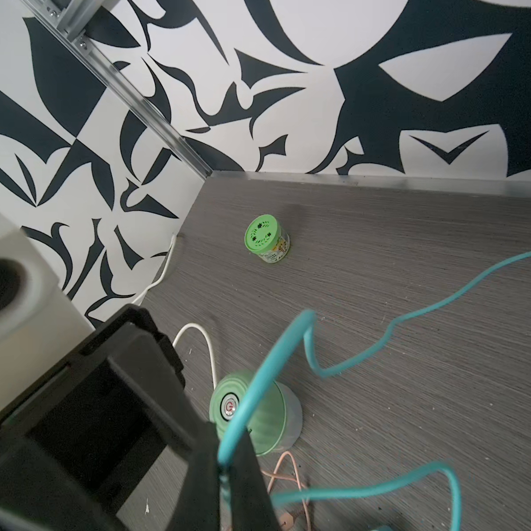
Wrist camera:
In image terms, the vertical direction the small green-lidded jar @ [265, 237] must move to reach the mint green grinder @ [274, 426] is down.
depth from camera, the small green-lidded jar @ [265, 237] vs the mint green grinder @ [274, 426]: farther
